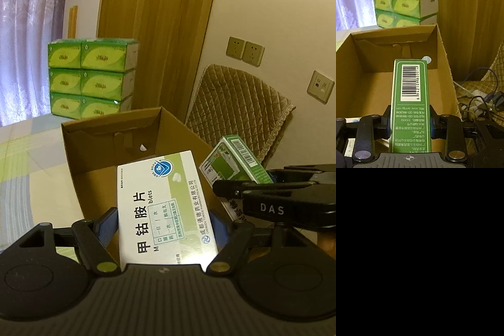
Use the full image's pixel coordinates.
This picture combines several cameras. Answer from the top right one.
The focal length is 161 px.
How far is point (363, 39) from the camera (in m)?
0.375
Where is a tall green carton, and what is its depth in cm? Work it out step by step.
Location: (409, 106)
Opposite edges: (391, 106), (429, 106)
Span in the image = 429 - 391 = 38 px
Actual span ≈ 2.7 cm
Depth = focal length * actual span / span in the image = 161 * 2.7 / 38 = 11.4 cm
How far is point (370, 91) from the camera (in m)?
0.388
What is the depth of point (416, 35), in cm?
36.2
